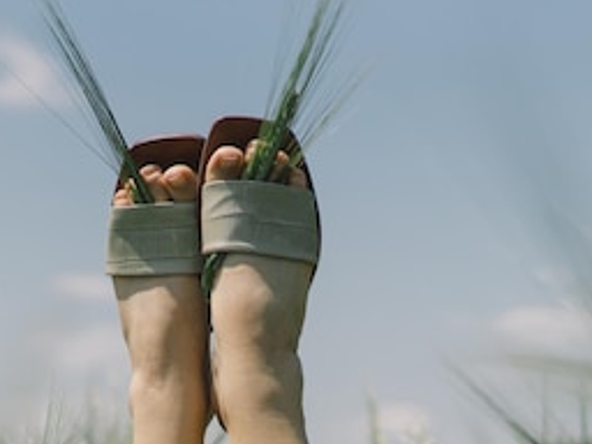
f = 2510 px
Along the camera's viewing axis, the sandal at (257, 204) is 1812 millimetres out.
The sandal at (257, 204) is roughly 90 millimetres across.
